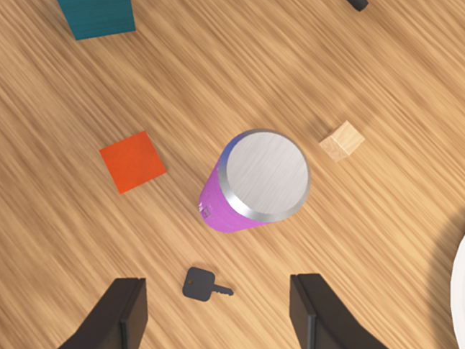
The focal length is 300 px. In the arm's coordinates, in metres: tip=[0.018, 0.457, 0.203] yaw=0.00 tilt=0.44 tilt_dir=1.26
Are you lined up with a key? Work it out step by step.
Key: at (202, 285)
Going straight down, the gripper lands at: (190, 266)
Error right in the picture ≈ 0.010 m
Error up in the picture ≈ -0.015 m
Picture right, in the arm's axes = (cos(yaw), sin(yaw)) = (cos(0.00), sin(0.00)) = (1.000, 0.000)
Picture up, in the arm's axes = (-sin(yaw), cos(yaw)) = (0.000, 1.000)
Move = error right × picture right + error up × picture up = 0.010 × (1.000, 0.000) + (-0.015) × (0.000, 1.000) = (0.010, -0.015) m
Goal = tip + move = (0.018, 0.457) + (0.010, -0.015) = (0.028, 0.442) m
Length of the move = √(0.010² + (-0.015)²) = 0.018 m
Lined up (within 0.02 m)? 0.018 < 0.02, so yes
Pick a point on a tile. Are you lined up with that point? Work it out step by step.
Tile: at (132, 162)
Going straight down, the gripper lands at: (190, 266)
Error right in the picture ≈ -0.055 m
Error up in the picture ≈ 0.095 m
Picture right, in the arm's axes = (cos(yaw), sin(yaw)) = (cos(0.00), sin(0.00)) = (1.000, 0.000)
Picture up, in the arm's axes = (-sin(yaw), cos(yaw)) = (0.000, 1.000)
Move = error right × picture right + error up × picture up = -0.055 × (1.000, 0.000) + 0.095 × (0.000, 1.000) = (-0.055, 0.095) m
Goal = tip + move = (0.018, 0.457) + (-0.055, 0.095) = (-0.037, 0.552) m
Length of the move = √((-0.055)² + 0.095²) = 0.110 m
Lined up (within 0.02 m)? 0.110 ≥ 0.02, so no
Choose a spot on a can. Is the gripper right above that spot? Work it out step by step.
Can: at (255, 182)
Going straight down, the gripper lands at: (190, 266)
Error right in the picture ≈ 0.026 m
Error up in the picture ≈ 0.050 m
Picture right, in the arm's axes = (cos(yaw), sin(yaw)) = (cos(0.00), sin(0.00)) = (1.000, 0.000)
Picture up, in the arm's axes = (-sin(yaw), cos(yaw)) = (0.000, 1.000)
Move = error right × picture right + error up × picture up = 0.026 × (1.000, 0.000) + 0.050 × (0.000, 1.000) = (0.026, 0.050) m
Goal = tip + move = (0.018, 0.457) + (0.026, 0.050) = (0.044, 0.507) m
Length of the move = √(0.026² + 0.050²) = 0.056 m
Lined up (within 0.02 m)? 0.056 ≥ 0.02, so no
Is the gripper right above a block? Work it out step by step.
Block: at (342, 141)
Going straight down, the gripper lands at: (190, 266)
Error right in the picture ≈ 0.145 m
Error up in the picture ≈ 0.114 m
Picture right, in the arm's axes = (cos(yaw), sin(yaw)) = (cos(0.00), sin(0.00)) = (1.000, 0.000)
Picture up, in the arm's axes = (-sin(yaw), cos(yaw)) = (0.000, 1.000)
Move = error right × picture right + error up × picture up = 0.145 × (1.000, 0.000) + 0.114 × (0.000, 1.000) = (0.145, 0.114) m
Goal = tip + move = (0.018, 0.457) + (0.145, 0.114) = (0.163, 0.571) m
Length of the move = √(0.145² + 0.114²) = 0.184 m
Lined up (within 0.02 m)? 0.184 ≥ 0.02, so no
